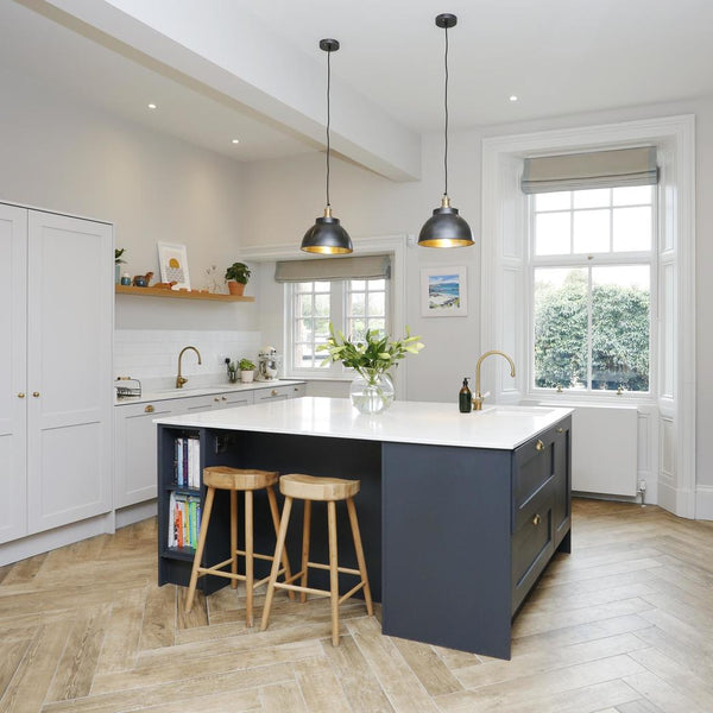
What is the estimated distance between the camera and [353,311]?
21.5ft

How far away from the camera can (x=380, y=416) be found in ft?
11.6

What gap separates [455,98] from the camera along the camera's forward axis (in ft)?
15.8

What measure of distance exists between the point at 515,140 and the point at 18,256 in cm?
377

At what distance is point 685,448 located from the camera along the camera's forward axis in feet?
16.0

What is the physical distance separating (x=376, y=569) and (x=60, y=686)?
1435mm

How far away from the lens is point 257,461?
354 centimetres

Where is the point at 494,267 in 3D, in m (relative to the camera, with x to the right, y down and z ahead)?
(1.14, -0.73, 5.43)

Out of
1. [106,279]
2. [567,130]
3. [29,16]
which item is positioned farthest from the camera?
[567,130]

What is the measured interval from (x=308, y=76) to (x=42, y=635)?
3.37m

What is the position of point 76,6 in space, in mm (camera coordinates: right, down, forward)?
(-1138, -1423, 2693)

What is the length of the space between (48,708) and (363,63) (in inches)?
150

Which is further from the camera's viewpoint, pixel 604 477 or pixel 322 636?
pixel 604 477

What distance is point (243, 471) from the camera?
10.6 feet

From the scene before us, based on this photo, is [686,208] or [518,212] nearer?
[686,208]

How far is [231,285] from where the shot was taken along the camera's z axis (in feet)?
20.6

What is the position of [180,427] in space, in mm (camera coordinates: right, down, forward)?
(-895, 358, 3359)

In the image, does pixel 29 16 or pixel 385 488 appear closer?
pixel 385 488

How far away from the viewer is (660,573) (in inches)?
144

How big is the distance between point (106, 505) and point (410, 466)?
8.25ft

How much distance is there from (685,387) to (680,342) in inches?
13.2

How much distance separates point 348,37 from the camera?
3.86 metres

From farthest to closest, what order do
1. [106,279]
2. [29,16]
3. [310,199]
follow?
[310,199] → [106,279] → [29,16]
